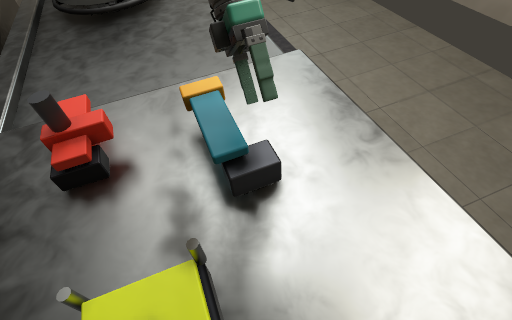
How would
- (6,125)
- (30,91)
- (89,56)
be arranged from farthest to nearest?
(89,56)
(30,91)
(6,125)

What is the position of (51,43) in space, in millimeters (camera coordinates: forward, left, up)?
(1111, 783, 446)

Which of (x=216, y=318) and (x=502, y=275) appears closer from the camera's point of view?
(x=216, y=318)

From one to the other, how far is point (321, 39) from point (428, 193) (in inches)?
95.82

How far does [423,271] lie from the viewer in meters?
0.415

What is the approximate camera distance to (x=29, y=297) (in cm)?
43.2

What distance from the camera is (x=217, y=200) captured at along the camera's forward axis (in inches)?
20.45

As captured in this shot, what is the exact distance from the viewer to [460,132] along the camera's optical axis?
1.772 metres

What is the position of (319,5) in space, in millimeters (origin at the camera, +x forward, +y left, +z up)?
(3091, -676, 1645)

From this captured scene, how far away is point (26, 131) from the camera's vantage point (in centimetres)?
68.5

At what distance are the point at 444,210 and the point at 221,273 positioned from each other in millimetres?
372

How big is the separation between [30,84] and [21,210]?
59.3cm

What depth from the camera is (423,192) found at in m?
0.499

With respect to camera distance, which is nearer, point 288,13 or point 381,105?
point 381,105

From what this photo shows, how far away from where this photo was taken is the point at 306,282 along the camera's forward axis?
1.369ft

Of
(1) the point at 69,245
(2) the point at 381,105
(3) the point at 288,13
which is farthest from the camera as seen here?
(3) the point at 288,13

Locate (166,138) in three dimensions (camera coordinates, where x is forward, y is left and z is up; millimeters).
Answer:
(634, 195, 47)

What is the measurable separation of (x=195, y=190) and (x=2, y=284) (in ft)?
1.060

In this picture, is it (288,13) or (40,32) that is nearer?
(40,32)

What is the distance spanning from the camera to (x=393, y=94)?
2.051m

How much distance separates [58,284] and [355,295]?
1.444ft

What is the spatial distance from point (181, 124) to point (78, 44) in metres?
0.745

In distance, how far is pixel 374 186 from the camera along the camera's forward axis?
1.688 ft
